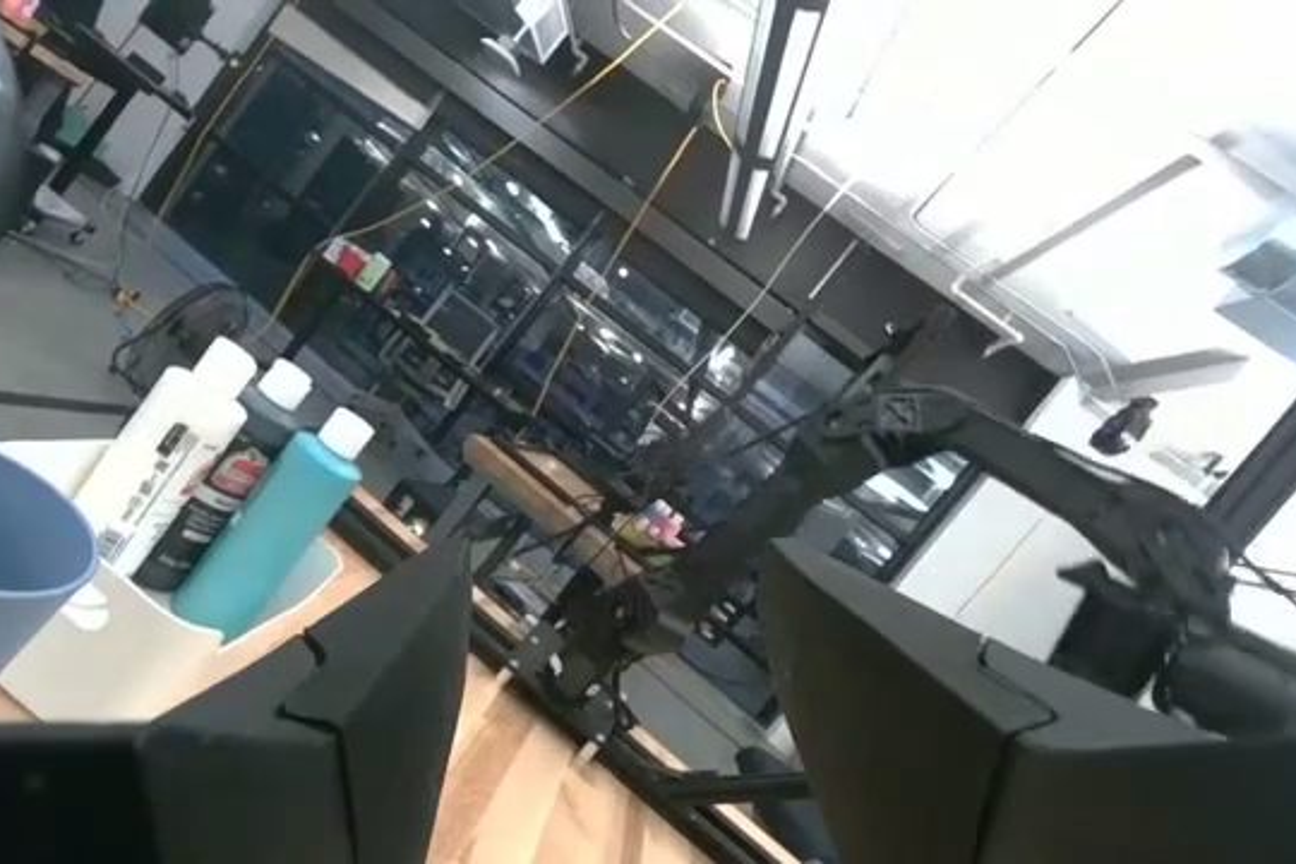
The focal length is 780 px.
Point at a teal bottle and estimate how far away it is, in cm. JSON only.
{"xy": [222, 601], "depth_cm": 47.9}
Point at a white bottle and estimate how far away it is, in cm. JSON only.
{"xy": [188, 418], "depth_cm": 41.0}
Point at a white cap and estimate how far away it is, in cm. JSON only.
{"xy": [344, 433], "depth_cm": 48.2}
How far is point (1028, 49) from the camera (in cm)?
286.9
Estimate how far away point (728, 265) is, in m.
4.58
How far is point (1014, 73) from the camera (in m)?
3.01
